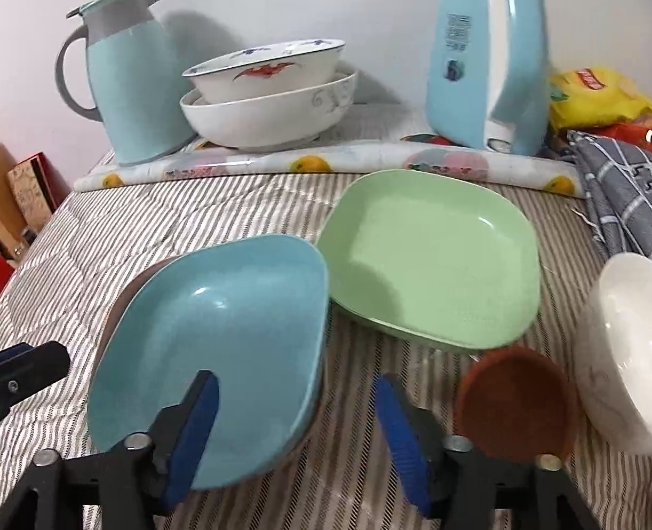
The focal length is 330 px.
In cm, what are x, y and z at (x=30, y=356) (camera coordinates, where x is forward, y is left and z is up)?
(9.5, 12.7, -3.7)

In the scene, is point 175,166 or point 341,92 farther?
point 175,166

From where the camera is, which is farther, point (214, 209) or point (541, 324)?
point (214, 209)

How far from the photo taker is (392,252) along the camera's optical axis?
0.764 feet

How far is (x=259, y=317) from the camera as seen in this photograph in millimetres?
190

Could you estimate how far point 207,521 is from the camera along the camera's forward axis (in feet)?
0.398

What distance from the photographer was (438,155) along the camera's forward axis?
0.270m

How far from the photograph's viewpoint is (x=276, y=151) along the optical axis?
305mm

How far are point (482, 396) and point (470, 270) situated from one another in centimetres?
9.8

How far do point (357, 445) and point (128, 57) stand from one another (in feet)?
1.413

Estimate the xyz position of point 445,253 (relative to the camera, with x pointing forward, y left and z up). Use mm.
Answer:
(228, -87, 9)

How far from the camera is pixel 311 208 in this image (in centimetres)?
27.0

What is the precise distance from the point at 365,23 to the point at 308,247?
0.354 m

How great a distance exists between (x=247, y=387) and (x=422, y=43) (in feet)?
1.443

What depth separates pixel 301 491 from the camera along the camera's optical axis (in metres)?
0.134

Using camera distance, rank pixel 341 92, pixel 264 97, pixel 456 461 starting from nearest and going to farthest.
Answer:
pixel 456 461 → pixel 264 97 → pixel 341 92

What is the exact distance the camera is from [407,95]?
0.409 meters

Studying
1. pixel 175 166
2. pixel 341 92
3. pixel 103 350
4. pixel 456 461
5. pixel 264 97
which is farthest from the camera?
pixel 175 166

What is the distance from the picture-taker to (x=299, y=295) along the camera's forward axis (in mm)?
184

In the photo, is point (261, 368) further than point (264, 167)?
No

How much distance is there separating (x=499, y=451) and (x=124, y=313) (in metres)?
0.235

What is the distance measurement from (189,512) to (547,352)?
0.228m

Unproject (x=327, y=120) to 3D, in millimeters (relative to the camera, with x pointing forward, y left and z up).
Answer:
(294, -3, 139)
